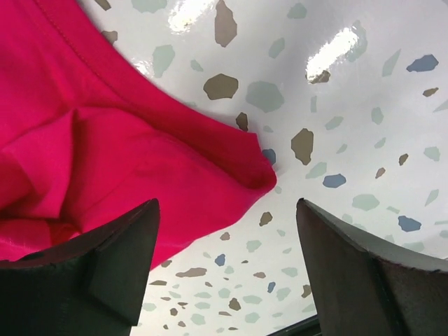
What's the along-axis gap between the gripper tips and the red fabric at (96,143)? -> 2.1 inches
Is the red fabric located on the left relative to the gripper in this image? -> Yes
